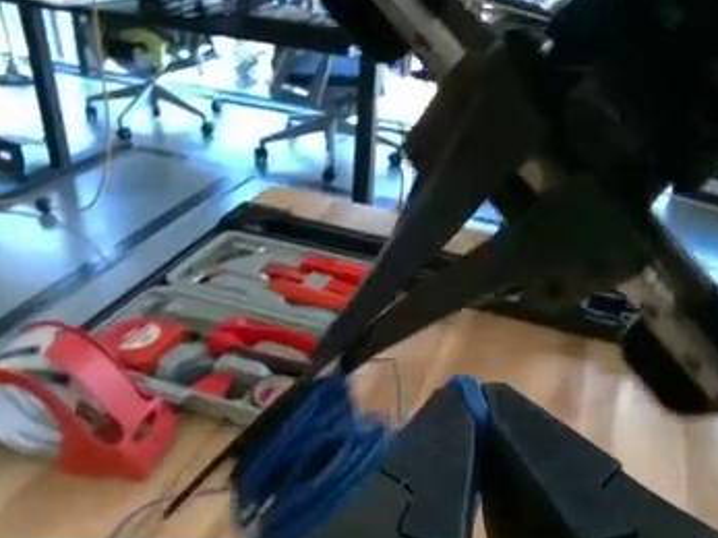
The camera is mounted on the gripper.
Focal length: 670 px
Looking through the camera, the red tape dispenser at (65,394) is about 449 mm away.
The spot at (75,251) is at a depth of 2521 mm.
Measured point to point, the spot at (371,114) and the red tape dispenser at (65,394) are 2056 mm apart.
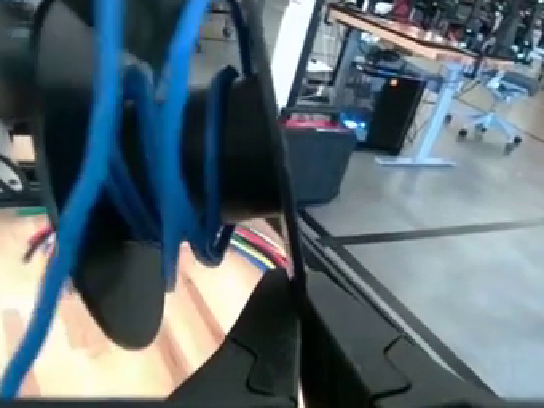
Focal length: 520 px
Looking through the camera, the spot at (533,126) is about 5091 mm away.
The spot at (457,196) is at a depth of 3191 mm.
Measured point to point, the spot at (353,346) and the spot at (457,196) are 3315 mm apart.
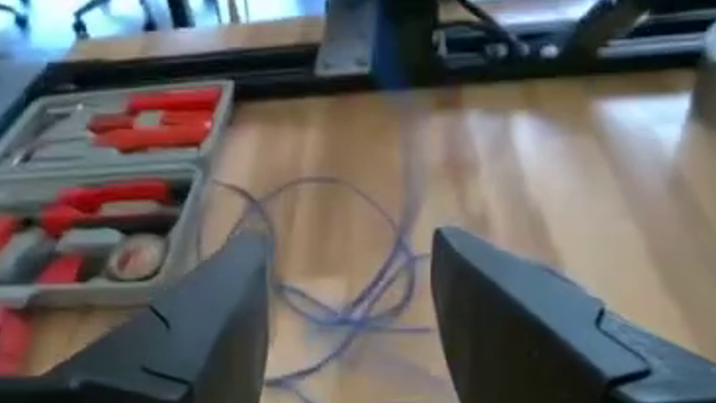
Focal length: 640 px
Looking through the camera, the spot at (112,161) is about 503 mm away.
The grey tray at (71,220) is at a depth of 447 mm.
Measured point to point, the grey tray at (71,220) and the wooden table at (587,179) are 374 mm apart.
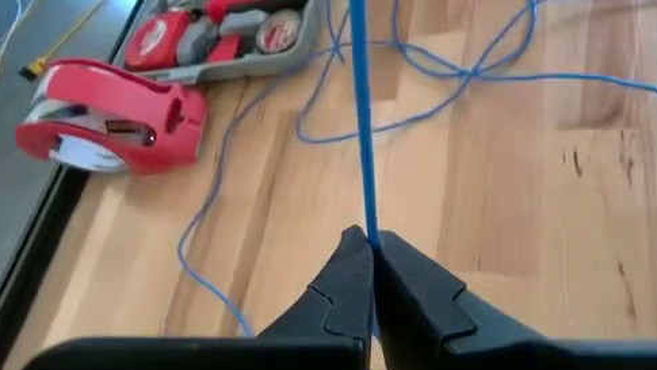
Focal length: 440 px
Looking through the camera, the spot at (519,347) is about 38 mm away.
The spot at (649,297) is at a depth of 172 mm.
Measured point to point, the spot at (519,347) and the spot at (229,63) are 281 mm apart.
